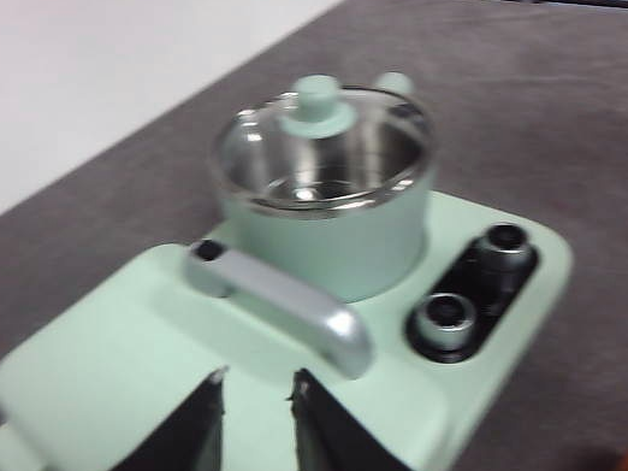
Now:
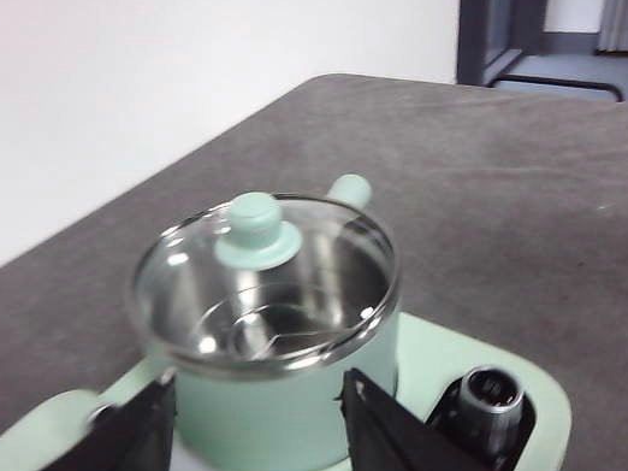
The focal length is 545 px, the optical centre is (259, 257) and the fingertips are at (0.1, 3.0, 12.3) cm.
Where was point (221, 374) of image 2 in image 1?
[289, 213]
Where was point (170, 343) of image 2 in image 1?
[249, 191]
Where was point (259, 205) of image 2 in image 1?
[321, 85]
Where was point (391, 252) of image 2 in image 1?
[428, 132]
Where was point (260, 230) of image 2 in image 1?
[322, 105]
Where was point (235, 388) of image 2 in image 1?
[300, 225]
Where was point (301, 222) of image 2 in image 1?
[354, 104]
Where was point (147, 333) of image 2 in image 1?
[229, 186]
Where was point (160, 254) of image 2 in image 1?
[235, 132]
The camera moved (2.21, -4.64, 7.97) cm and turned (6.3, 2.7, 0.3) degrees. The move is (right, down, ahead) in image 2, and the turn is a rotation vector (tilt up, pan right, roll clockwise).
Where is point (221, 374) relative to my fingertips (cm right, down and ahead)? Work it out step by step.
Match in image 1: (289, 213)
Lens distortion: small
With the camera's turn undone = (289, 213) rotated by (-6.3, -2.7, -0.3) degrees = (263, 273)
Parallax in y = 273 - 374 = -101 px
Pixels from centre = 273 - 257 = 16 px
Depth = (focal length * move down - pixels from centre * move ahead) / parallax = (545 * (-4.64) - 16 * 7.97) / (-101) = (-2528.8 - 127.52) / (-101) = -2656.32 / (-101) = 26.3 cm
Right of the camera = (x - centre x) * depth / focal length = (221 - 259) * 26.3 / 545 = -1.8 cm
Down from the camera = (y - centre y) * depth / focal length = (374 - 257) * 26.3 / 545 = 5.6 cm
From the fingertips = (right, down, depth) - fingertips = (-1.8, 5.6, 26.3) - (0.1, 3.0, 12.3) = (-1.9, 2.6, 14.0) cm
If I closed now, would that point be between the fingertips? no
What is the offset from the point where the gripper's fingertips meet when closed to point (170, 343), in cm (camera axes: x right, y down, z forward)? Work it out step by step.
Match in image 1: (249, 191)
Lens distortion: small
With the camera's turn undone = (249, 191) rotated by (-6.3, -2.7, -0.3) degrees = (223, 251)
Parallax in y = 251 - 343 = -92 px
Pixels from centre = 251 - 257 = -6 px
Depth = (focal length * move down - pixels from centre * move ahead) / parallax = (545 * (-4.64) - (-6) * 7.97) / (-92) = (-2528.8 - (-47.82)) / (-92) = -2480.98 / (-92) = 27.0 cm
Right of the camera = (x - centre x) * depth / focal length = (170 - 259) * 27.0 / 545 = -4.4 cm
Down from the camera = (y - centre y) * depth / focal length = (343 - 257) * 27.0 / 545 = 4.3 cm
From the fingertips = (right, down, depth) - fingertips = (-4.4, 4.3, 27.0) - (0.1, 3.0, 12.3) = (-4.5, 1.3, 14.7) cm
If I closed now, would that point be between the fingertips? no
